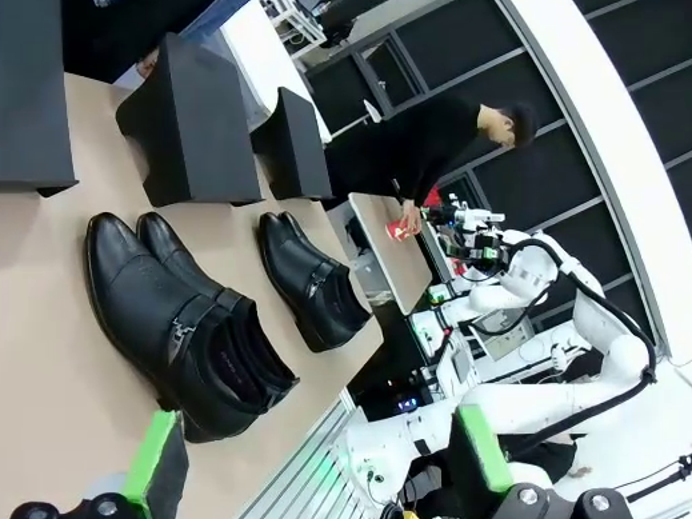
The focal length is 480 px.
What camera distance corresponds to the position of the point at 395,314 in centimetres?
212.2

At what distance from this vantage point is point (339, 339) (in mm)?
821

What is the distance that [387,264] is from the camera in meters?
2.050

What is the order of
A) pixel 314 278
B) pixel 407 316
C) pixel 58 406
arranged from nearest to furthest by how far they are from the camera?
pixel 58 406
pixel 314 278
pixel 407 316

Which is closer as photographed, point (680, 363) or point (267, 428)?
point (267, 428)

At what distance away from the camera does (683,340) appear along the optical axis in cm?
380.9

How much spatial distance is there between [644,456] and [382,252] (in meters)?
2.624

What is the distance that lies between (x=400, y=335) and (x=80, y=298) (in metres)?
1.787

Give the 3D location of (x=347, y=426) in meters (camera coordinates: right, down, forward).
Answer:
(0.005, 0.400, 1.108)

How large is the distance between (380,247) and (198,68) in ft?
4.900

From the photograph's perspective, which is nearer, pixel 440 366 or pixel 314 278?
pixel 314 278

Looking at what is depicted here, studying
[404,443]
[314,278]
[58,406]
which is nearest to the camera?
[58,406]

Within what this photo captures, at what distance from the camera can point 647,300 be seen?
404.7 cm

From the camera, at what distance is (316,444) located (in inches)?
37.74

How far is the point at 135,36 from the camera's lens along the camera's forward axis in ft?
2.053

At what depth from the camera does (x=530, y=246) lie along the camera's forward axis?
1169 mm

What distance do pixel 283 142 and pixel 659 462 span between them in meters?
3.355

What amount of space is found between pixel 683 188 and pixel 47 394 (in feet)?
15.672

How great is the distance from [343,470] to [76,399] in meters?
0.758

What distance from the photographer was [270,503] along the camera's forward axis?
2.393 ft

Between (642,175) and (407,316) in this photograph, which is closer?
(407,316)

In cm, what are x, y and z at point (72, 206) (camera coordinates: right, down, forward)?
(-30.0, -6.5, 47.2)

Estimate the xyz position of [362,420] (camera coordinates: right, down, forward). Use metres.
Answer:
(0.043, 0.411, 1.181)
